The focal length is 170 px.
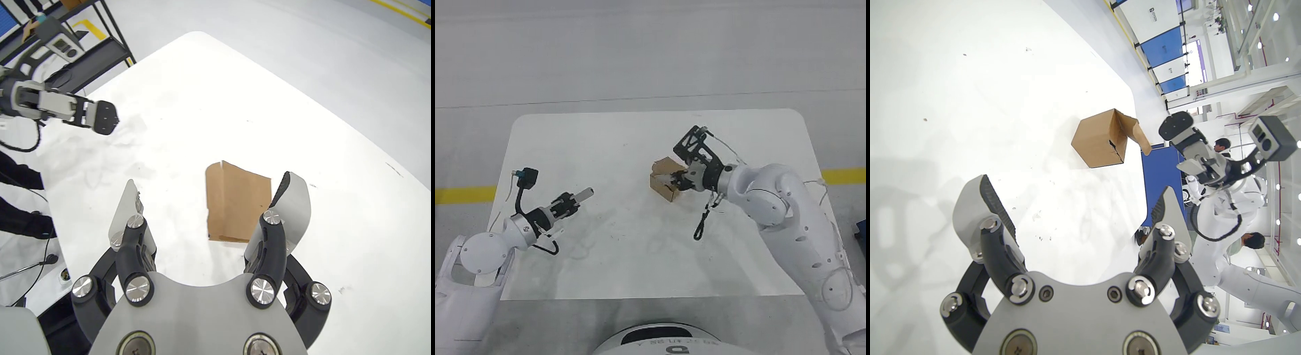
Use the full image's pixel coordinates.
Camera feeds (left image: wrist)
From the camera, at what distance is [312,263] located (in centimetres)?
25.4

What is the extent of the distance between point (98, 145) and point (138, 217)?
1.283ft

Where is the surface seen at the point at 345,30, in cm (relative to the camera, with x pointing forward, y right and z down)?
(135.7, 111.9, -125.9)

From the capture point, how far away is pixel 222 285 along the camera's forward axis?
0.062 metres

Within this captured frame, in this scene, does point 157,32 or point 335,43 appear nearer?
point 335,43

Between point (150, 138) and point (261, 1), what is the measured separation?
89.41 inches

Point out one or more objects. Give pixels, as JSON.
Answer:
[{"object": "carton", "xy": [235, 208]}]

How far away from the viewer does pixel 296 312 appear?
0.216 ft

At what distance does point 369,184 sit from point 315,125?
14.1cm

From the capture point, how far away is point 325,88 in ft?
3.830

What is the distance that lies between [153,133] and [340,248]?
0.411m

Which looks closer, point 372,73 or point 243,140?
point 243,140

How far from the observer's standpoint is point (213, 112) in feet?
1.234

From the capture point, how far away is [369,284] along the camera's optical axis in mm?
235

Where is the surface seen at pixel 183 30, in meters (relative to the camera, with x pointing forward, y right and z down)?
(1.598, -0.333, -1.470)

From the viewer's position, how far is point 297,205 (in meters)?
0.086

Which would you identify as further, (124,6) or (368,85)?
(124,6)

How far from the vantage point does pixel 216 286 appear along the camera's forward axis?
0.201 ft
